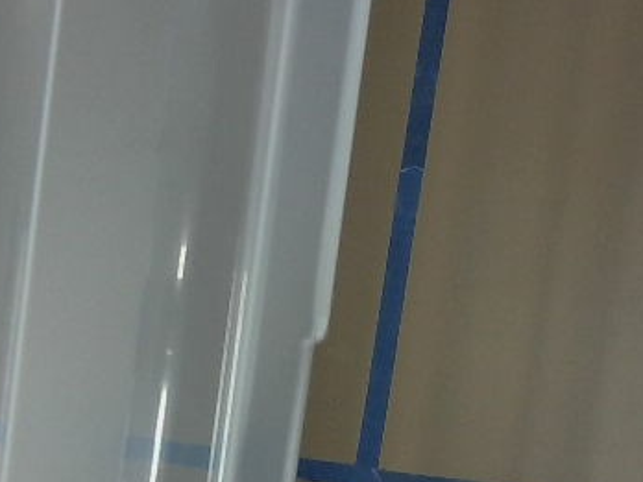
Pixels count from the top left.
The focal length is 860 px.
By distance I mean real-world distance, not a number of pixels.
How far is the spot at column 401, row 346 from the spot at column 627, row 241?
~10.9 centimeters
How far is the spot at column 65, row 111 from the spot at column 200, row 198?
~6.6 centimeters
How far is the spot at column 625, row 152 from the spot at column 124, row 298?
~22.4 centimeters
